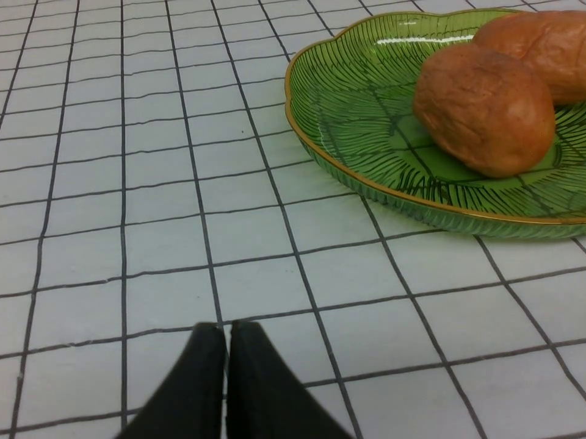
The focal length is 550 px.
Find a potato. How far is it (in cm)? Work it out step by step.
Pixel: (482, 98)
Edges: (422, 65), (547, 150)
Span in pixels = √((547 − 422)² + (150 − 65)²) = 151 px
True span ≈ 8.4 cm
Distance = focal length × true span ÷ span in pixels = 550 × 8.4 ÷ 151 = 30.6 cm
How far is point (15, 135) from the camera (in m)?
0.409
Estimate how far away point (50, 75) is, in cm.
47.5
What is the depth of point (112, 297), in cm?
28.8
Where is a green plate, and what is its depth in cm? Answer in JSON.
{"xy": [351, 74], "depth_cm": 41.4}
